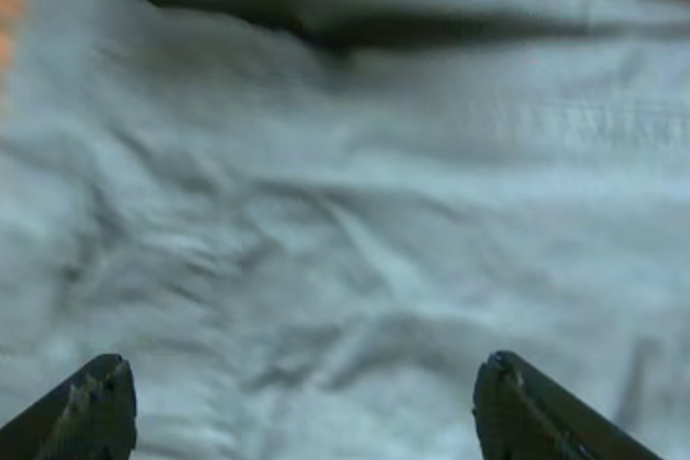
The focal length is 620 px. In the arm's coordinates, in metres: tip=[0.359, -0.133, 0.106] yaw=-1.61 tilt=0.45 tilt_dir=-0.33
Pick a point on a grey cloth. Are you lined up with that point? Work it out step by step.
Grey cloth: at (371, 165)
Spot straight below the gripper: (257, 259)
Error right in the picture ≈ 0.039 m
Error up in the picture ≈ 0.033 m
Picture right, in the arm's axes = (cos(yaw), sin(yaw)) = (cos(-1.61), sin(-1.61)) = (-0.039, -0.999)
Picture up, in the arm's axes = (-sin(yaw), cos(yaw)) = (0.999, -0.039)
Move = error right · picture right + error up · picture up = 0.039 · (-0.039, -0.999) + 0.033 · (0.999, -0.039) = (0.031, -0.040) m
Goal = tip + move = (0.359, -0.133) + (0.031, -0.040) = (0.390, -0.173) m
Length of the move = √(0.031² + (-0.040)²) = 0.051 m
Lined up (within 0.02 m)? 0.051 ≥ 0.02, so no
